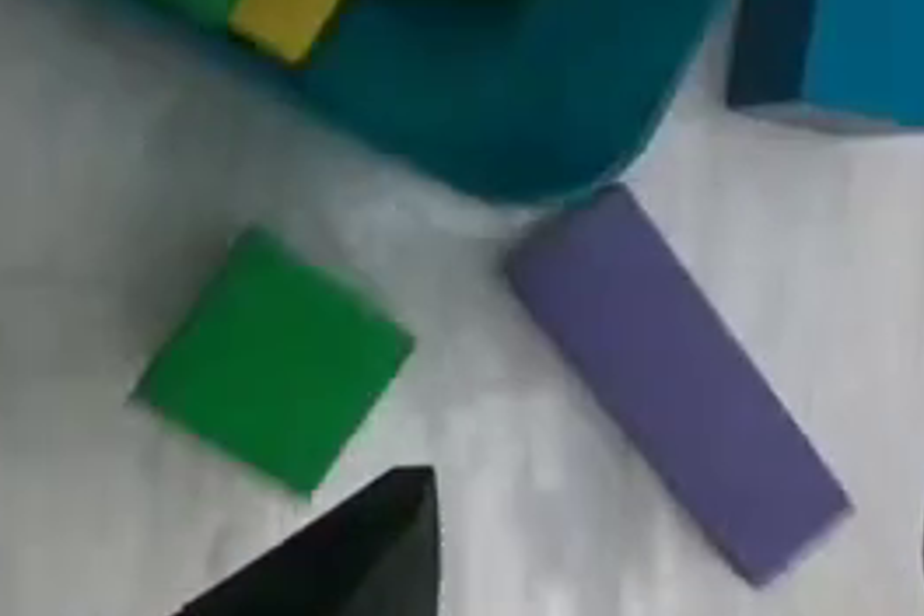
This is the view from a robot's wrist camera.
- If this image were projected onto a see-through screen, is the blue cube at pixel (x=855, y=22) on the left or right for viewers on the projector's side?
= right
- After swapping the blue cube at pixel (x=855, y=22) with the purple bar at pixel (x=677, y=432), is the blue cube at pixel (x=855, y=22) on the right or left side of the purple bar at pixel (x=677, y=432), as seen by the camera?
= left
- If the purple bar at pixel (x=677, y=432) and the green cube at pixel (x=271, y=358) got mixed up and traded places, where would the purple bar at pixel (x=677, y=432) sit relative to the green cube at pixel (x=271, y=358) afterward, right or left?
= left
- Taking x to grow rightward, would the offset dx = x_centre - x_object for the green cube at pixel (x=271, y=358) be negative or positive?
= positive
